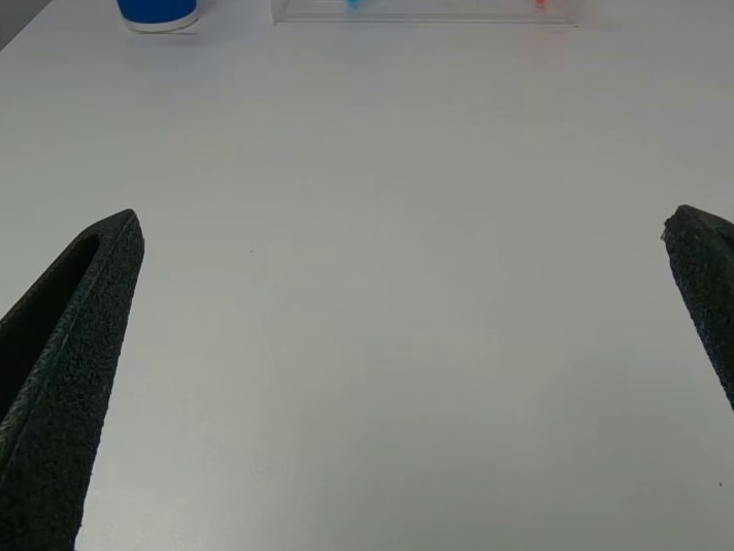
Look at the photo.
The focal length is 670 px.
The range from the camera to the point at (489, 203) is 35 centimetres.
The point at (237, 196) has a depth from the camera of 35 centimetres.
The estimated depth of the point at (387, 417) from the camera is 25 centimetres.
The z-distance from the camera to the point at (155, 1) is 49 centimetres.
The point at (59, 86) sits deeper in the scene than the point at (455, 294), by 15 centimetres.
Along the camera's viewing axis, the point at (135, 495) is 23 centimetres out.
